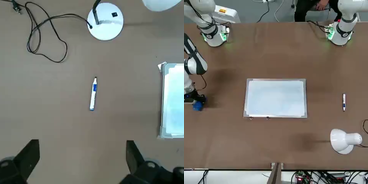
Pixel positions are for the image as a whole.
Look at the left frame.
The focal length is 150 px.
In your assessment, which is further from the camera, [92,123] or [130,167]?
[92,123]

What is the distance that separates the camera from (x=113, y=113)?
605 mm

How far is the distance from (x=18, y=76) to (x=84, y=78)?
0.894ft

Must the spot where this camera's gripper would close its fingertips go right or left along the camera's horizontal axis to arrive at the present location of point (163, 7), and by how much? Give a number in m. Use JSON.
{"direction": "right", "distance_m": 0.171}

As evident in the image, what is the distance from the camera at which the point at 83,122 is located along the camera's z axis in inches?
24.06

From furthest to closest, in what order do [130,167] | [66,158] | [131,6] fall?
[66,158] → [131,6] → [130,167]

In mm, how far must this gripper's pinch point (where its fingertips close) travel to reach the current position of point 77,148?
500

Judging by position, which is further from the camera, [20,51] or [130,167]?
[20,51]

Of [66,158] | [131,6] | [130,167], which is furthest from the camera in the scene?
[66,158]

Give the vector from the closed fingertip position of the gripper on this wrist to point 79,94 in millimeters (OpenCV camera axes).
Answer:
(-40, -44, 450)

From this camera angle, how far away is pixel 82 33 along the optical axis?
591 millimetres

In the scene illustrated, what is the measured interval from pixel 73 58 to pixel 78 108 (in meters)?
0.20

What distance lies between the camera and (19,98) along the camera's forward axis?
61.5 centimetres

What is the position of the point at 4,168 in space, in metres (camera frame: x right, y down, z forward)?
(-0.055, 0.048, 0.091)

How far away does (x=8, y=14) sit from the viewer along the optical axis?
1.955ft

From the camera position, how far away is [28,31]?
0.60m

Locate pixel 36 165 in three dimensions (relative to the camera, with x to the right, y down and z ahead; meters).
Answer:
(-0.235, 0.314, 0.626)

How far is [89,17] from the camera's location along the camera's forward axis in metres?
0.58

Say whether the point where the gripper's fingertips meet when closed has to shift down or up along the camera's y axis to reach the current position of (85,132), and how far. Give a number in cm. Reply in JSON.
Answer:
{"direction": "down", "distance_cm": 11.5}

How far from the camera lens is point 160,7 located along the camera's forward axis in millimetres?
337

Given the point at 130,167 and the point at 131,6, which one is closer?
the point at 130,167

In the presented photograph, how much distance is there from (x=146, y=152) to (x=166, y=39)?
0.46 metres

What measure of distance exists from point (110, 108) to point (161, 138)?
0.790ft

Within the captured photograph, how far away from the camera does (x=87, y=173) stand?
2.040 ft

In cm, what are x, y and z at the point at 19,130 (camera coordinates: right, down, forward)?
(-30.6, 16.5, 62.3)

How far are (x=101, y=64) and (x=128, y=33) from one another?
6.36 inches

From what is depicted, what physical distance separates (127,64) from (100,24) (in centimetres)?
18.6
